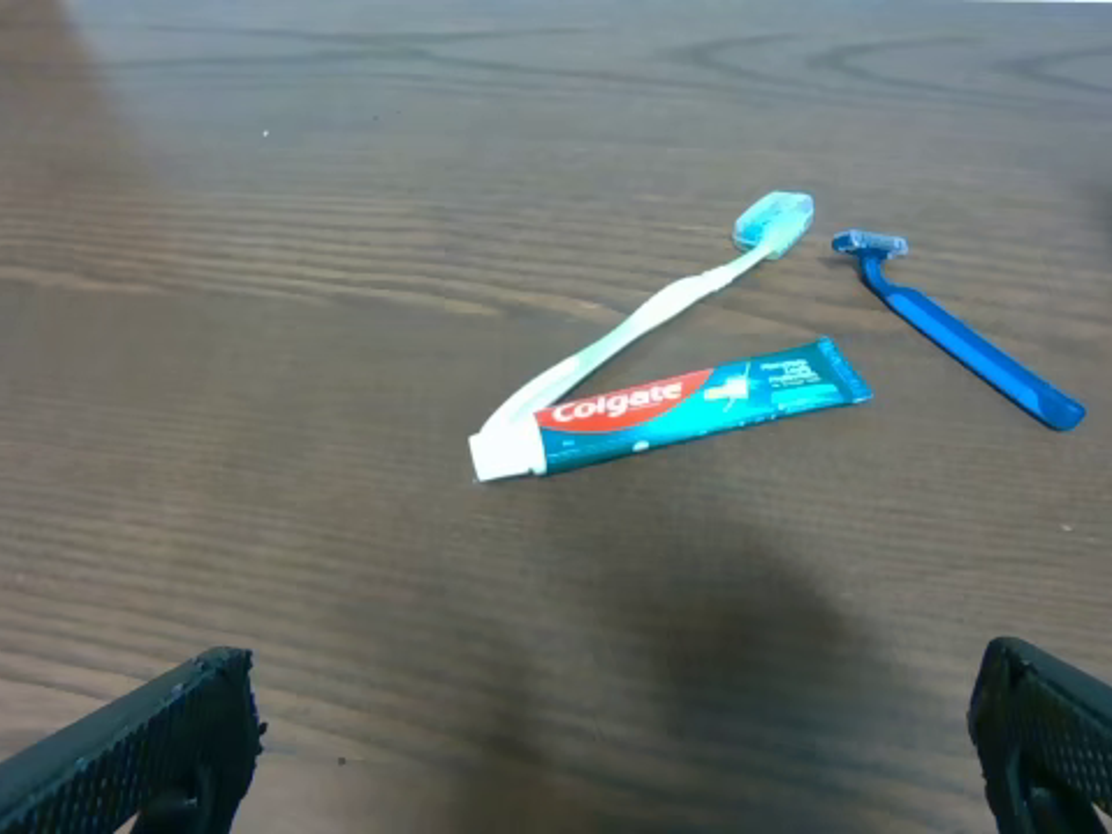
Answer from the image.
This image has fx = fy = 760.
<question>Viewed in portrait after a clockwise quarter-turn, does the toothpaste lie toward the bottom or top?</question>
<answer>bottom</answer>
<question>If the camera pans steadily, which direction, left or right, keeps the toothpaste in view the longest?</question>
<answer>right</answer>
